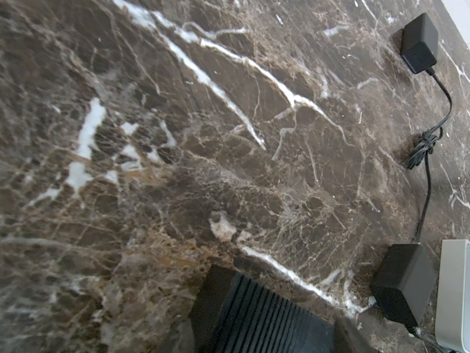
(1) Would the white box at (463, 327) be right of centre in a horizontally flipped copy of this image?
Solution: no
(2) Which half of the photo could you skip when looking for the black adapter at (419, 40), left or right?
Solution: left
